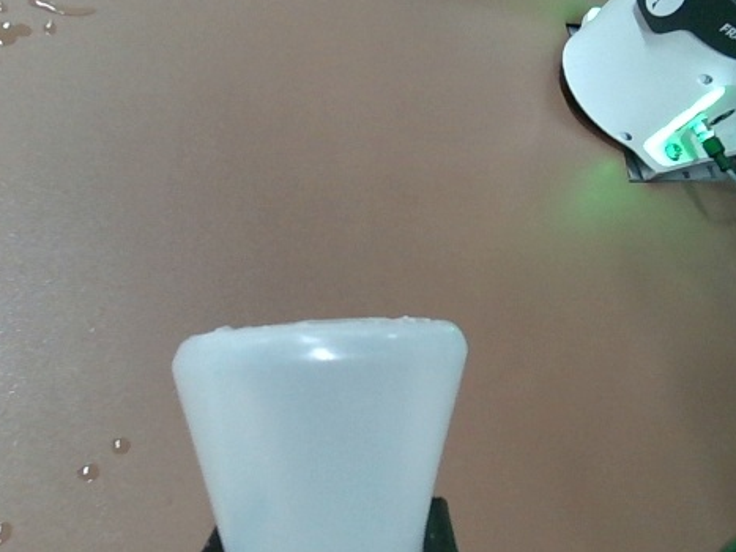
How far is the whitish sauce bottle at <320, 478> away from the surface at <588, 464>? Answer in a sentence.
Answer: The direct distance between the whitish sauce bottle at <320, 478> and the surface at <588, 464> works out to 0.341 meters.
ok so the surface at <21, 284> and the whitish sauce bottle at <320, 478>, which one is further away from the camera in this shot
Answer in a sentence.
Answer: Of the two, the surface at <21, 284> and the whitish sauce bottle at <320, 478>, the farther is the surface at <21, 284>.
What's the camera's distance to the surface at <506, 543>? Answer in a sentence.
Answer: The range from the camera to the surface at <506, 543> is 0.366 meters.
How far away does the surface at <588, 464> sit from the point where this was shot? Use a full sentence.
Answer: The distance from the camera to the surface at <588, 464> comes out to 0.411 meters.
